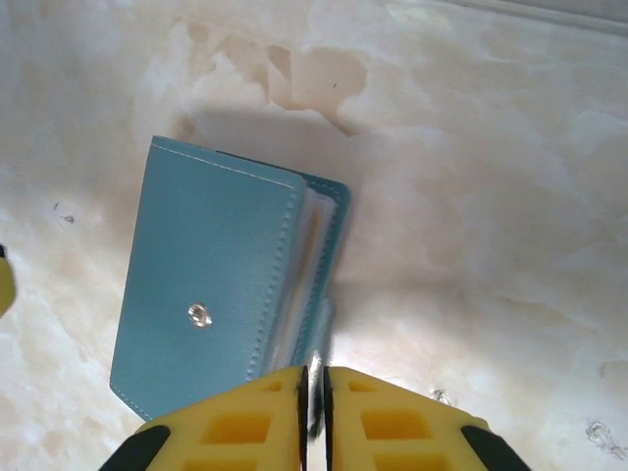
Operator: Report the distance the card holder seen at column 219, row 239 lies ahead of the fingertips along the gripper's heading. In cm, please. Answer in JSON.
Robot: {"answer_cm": 4.2}
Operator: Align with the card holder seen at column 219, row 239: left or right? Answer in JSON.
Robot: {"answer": "left"}
